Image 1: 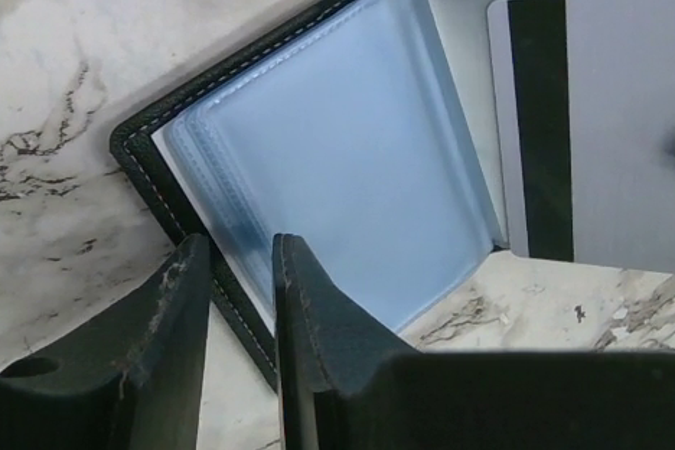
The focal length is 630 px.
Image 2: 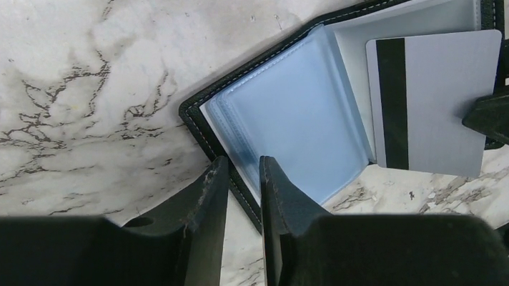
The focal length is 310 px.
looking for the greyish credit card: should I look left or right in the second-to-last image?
Right
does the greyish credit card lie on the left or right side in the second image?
Right
